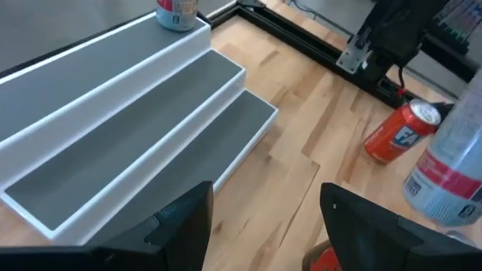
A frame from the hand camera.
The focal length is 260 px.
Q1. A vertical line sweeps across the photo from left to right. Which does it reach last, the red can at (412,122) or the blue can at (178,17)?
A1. the red can

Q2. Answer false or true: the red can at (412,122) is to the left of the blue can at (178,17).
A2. false

